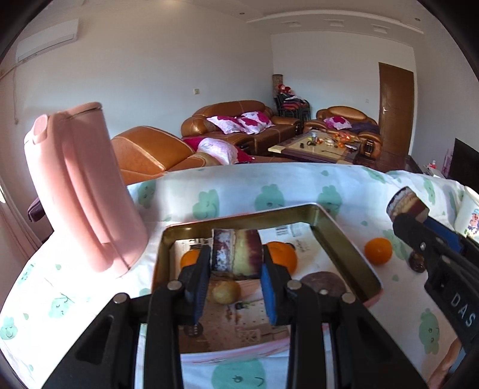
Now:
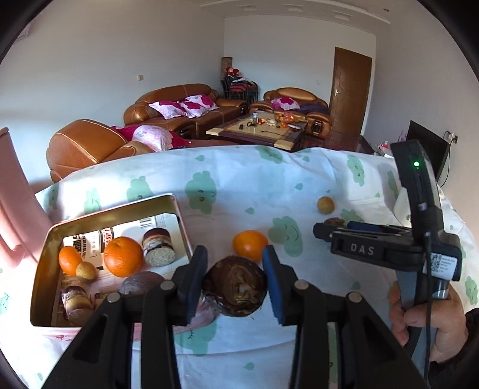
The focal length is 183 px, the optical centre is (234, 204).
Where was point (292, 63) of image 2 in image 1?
[341, 80]
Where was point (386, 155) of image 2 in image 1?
[435, 175]
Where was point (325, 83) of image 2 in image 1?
[373, 101]
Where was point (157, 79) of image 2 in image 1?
[213, 94]
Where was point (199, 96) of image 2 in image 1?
[255, 113]
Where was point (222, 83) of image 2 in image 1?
[275, 101]
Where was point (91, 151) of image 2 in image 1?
[157, 158]
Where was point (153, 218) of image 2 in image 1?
[288, 226]
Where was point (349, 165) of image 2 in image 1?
[425, 186]
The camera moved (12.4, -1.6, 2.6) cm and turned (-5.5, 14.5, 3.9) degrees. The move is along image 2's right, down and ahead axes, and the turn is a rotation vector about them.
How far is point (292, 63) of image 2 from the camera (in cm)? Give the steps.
In image 1: (341, 80)
Lens distortion: too large to triangulate
Depth ≈ 304.3 cm
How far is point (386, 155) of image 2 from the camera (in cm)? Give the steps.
In image 1: (435, 175)
Lens distortion: too large to triangulate
Depth ≈ 144.2 cm
